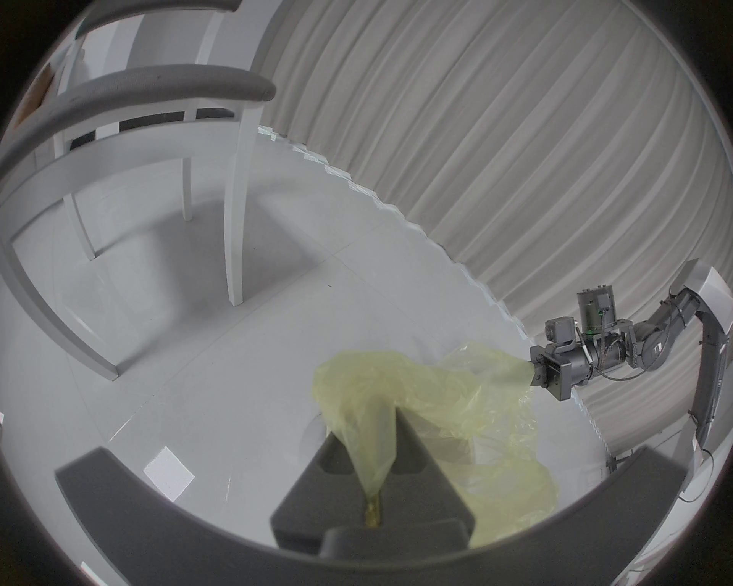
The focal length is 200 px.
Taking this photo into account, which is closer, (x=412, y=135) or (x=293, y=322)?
(x=293, y=322)

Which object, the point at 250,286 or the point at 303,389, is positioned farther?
the point at 250,286

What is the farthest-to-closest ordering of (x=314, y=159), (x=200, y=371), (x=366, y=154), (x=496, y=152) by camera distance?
(x=314, y=159) > (x=366, y=154) > (x=496, y=152) > (x=200, y=371)

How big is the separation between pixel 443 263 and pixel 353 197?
651 mm

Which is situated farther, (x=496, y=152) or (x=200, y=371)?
(x=496, y=152)

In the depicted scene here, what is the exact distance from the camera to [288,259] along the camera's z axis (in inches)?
23.33

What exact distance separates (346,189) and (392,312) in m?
0.844

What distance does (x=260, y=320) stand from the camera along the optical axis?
1.441ft

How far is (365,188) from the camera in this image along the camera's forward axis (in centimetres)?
121.1

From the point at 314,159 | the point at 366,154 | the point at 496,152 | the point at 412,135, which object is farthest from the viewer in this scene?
the point at 314,159

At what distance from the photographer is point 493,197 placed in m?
0.899

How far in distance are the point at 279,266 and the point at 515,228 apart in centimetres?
118.8

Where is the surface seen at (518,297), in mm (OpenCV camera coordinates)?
(999, 21, 1098)

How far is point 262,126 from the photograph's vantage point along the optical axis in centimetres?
118.3

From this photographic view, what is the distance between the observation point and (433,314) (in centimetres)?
77.1

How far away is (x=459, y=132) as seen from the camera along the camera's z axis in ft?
2.602

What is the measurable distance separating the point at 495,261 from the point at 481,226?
9.02 inches

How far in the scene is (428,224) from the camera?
3.765 feet

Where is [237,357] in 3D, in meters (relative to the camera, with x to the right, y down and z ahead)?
(-0.275, 0.136, 0.366)

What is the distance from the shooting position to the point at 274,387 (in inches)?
14.52

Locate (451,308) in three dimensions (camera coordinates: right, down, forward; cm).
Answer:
(39.6, 6.7, 86.7)

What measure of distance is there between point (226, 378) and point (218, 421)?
8.8cm

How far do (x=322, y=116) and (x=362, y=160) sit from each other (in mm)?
431
